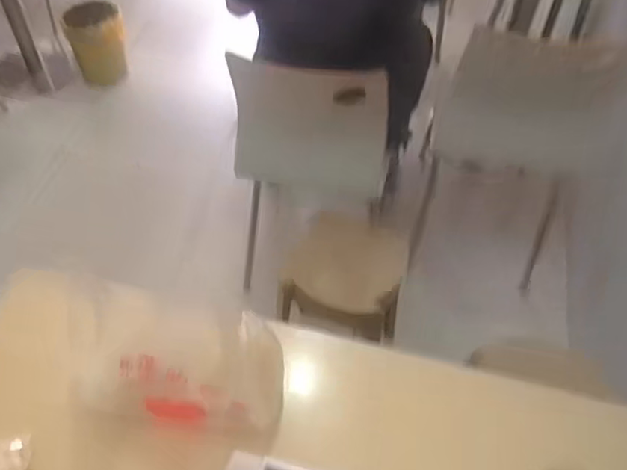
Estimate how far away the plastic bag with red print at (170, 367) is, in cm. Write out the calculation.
Endpoints: (89, 342), (284, 386)
Physical size ≈ 25.2 cm
Size in pixels = √((284 − 89)² + (386 − 342)²) = 200 px
Focal length ≈ 580 px
Distance = focal length × physical size / size in pixels = 580 × 25.2 / 200 = 73.1 cm
